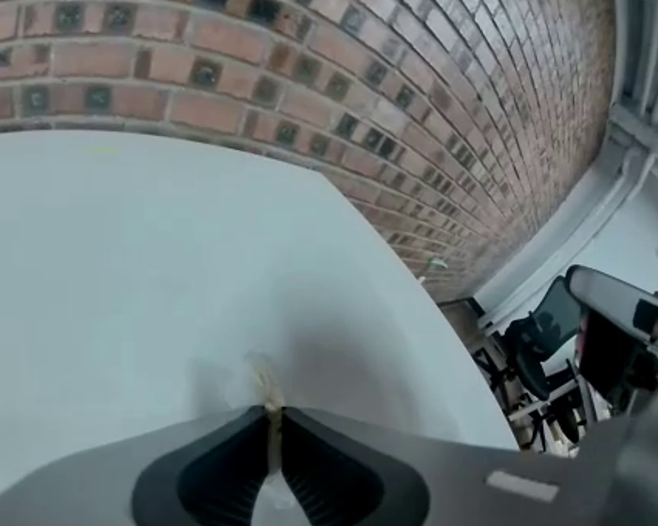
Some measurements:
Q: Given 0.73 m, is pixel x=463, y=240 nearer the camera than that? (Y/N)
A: N
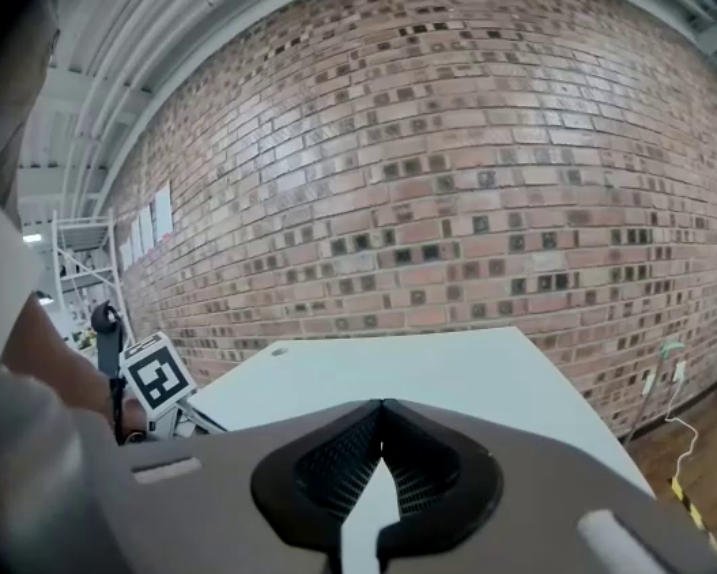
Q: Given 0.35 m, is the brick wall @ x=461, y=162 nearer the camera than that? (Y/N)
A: N
